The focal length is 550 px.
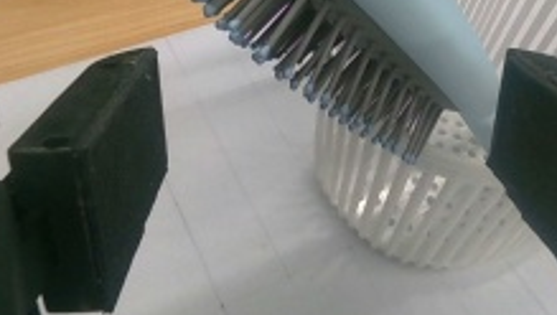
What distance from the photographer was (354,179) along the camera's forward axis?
212 mm

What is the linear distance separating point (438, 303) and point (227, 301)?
8.8cm

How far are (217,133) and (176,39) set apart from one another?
6.8cm

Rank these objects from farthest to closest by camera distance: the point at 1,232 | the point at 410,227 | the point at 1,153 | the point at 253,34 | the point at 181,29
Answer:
the point at 181,29
the point at 1,153
the point at 410,227
the point at 253,34
the point at 1,232

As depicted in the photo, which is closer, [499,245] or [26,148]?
[26,148]

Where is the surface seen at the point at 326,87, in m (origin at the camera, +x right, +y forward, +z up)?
(0.011, 0.122, 0.016)

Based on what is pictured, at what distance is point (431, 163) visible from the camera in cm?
16.5

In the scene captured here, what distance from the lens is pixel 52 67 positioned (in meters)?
0.312

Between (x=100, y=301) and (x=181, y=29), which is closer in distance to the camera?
(x=100, y=301)

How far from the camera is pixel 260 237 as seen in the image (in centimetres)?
24.4

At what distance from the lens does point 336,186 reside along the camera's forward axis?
0.759 feet

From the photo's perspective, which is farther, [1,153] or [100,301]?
[1,153]

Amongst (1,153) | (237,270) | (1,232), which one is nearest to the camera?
(1,232)

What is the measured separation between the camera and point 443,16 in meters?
0.117

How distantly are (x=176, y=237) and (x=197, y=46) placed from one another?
4.45 inches

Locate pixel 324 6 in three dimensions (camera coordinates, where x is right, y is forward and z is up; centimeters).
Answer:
(0.9, 10.7, 3.0)

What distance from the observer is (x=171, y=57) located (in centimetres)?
29.8

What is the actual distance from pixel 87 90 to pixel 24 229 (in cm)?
2.7

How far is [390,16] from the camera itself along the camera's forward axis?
10.9 centimetres

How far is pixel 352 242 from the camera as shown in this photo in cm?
24.5

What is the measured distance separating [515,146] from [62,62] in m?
0.275

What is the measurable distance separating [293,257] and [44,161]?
17.5 cm

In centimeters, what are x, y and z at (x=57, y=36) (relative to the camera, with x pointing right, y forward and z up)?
(-13.0, 32.4, 7.1)
